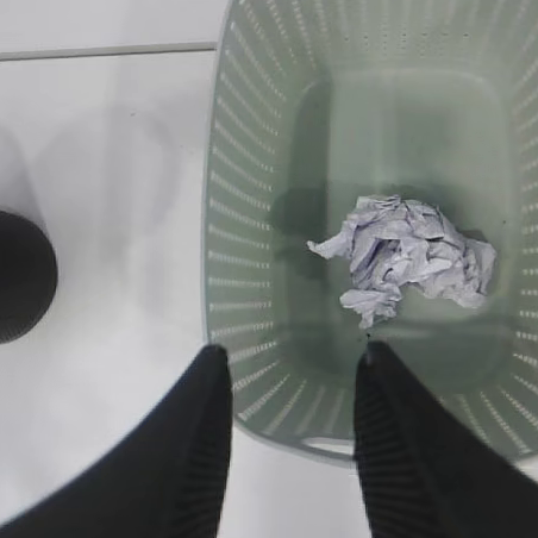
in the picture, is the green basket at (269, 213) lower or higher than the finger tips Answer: Higher.
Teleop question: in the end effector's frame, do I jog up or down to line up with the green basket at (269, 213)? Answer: Down.
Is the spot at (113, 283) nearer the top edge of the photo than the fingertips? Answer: Yes.
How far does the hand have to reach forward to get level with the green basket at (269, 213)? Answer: Roughly 197 mm.
